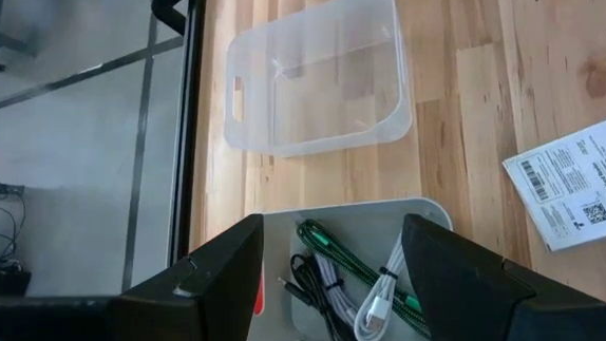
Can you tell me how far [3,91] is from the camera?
318.1cm

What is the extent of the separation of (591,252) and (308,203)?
0.27 metres

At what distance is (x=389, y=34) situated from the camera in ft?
1.30

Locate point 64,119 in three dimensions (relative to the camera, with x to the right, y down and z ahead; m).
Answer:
(-1.771, -0.377, 2.556)

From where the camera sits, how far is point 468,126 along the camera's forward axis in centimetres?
33.4

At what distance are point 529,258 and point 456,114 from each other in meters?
0.15

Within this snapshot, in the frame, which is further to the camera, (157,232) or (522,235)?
(157,232)

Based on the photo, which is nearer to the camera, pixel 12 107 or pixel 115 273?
pixel 115 273

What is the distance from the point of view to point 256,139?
0.44m

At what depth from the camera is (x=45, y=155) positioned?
260.3cm

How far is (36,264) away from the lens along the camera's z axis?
2.39 m

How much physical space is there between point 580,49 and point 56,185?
2954 millimetres

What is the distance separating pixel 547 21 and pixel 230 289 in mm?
384

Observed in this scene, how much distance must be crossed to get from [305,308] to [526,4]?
38.5 centimetres

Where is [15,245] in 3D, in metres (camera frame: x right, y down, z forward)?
(-2.165, 0.565, 2.583)

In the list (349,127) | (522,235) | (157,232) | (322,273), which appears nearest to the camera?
(522,235)

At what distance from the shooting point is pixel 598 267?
0.27 metres

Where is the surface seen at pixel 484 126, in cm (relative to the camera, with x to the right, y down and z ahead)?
(17.6, -4.3, 32.7)

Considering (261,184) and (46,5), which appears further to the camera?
(46,5)

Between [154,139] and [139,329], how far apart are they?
2159 millimetres

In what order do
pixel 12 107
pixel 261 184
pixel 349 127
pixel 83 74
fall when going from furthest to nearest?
pixel 12 107, pixel 83 74, pixel 261 184, pixel 349 127

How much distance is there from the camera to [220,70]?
1.708 feet

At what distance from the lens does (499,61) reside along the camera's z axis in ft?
1.08
